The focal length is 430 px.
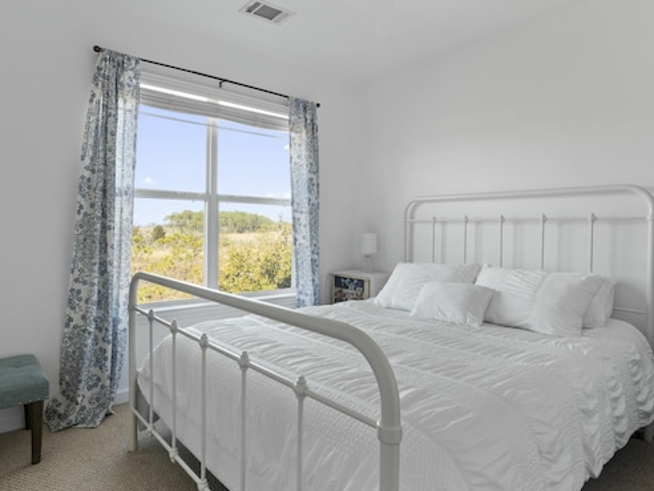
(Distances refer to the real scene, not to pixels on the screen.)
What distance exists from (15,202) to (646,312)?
358cm

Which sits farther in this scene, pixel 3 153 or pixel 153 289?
pixel 153 289

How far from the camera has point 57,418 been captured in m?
2.36

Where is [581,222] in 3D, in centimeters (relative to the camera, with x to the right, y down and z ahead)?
(157, -14, 273)

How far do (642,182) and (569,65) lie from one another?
33.7 inches

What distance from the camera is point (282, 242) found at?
3656 mm

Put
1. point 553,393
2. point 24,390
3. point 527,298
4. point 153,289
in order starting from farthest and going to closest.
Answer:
point 153,289 → point 527,298 → point 24,390 → point 553,393

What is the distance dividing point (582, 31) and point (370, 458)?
113 inches

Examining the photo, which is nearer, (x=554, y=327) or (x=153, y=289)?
(x=554, y=327)

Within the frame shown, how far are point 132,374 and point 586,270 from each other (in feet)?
8.80

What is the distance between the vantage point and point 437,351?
1.85 meters

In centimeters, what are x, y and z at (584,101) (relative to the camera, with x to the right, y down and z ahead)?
(158, -89, 271)

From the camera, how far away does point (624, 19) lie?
2.56 metres

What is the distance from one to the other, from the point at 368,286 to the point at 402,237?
0.53 m

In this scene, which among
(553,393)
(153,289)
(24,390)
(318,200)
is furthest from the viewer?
(318,200)

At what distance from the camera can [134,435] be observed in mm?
2125

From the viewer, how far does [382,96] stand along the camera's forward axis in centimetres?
389

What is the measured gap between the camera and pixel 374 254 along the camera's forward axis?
155 inches

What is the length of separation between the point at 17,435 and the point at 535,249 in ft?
10.8

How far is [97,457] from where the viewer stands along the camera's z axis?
208 cm

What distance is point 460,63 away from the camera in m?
3.31

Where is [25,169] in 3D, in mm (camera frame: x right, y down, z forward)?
(-1715, -432, 2330)

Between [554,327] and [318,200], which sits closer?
[554,327]
